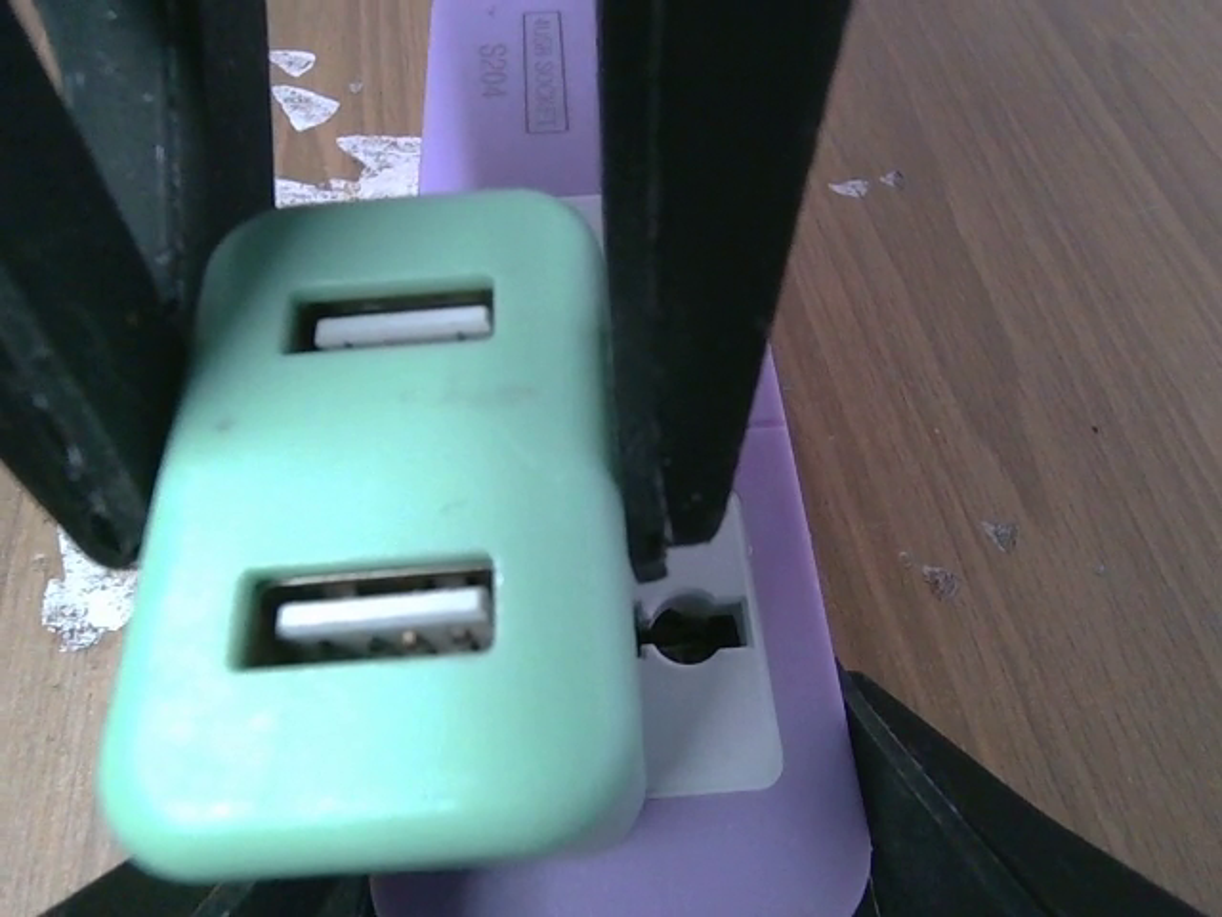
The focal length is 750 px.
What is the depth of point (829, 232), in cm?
16.0
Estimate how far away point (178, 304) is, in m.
0.05
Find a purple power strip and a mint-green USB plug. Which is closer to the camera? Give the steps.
Purple power strip: pixel (510, 100), depth ≈ 12.4 cm
Mint-green USB plug: pixel (379, 667), depth ≈ 3.4 cm
Comparison: 3.4 < 12.4
Closer to the camera: mint-green USB plug
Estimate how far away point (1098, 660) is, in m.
0.12
